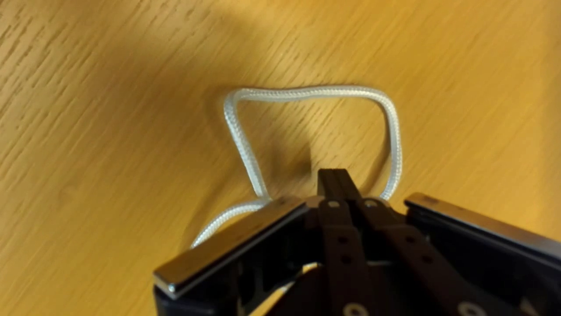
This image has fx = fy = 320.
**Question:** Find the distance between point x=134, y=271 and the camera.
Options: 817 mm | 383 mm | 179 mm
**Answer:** 179 mm

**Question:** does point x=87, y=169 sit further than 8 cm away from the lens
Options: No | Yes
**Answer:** Yes

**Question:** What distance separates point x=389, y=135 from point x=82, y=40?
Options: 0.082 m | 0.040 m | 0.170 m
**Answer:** 0.170 m

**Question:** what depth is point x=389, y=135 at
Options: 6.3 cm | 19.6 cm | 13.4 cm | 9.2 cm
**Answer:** 19.6 cm

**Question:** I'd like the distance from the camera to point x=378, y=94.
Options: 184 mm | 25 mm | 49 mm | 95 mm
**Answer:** 184 mm

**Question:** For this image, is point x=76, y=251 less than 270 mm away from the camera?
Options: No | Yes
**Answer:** Yes

